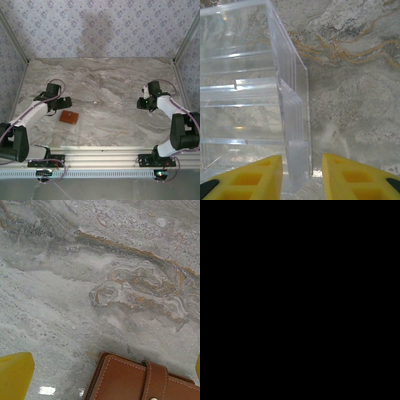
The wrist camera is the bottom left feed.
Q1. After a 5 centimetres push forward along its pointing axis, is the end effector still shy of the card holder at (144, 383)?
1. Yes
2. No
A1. 2

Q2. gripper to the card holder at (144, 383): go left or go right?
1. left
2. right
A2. 2

